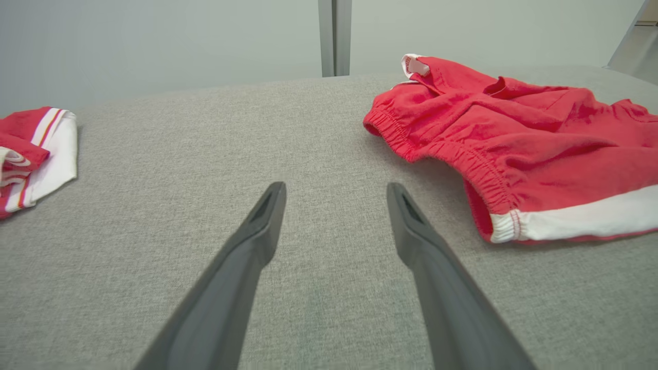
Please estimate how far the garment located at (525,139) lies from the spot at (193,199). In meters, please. 0.243 m
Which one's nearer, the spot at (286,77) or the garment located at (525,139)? the garment located at (525,139)
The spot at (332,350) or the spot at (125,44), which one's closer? the spot at (332,350)
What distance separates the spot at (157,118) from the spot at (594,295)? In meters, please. 0.424 m
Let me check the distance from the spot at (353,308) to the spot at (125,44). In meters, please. 0.739 m
